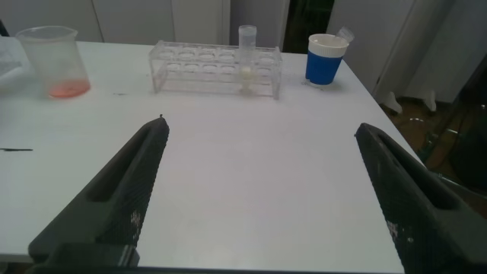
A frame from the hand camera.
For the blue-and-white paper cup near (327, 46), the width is 6cm.
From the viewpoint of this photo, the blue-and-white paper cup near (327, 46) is 46cm away.
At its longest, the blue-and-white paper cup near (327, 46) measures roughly 10cm.
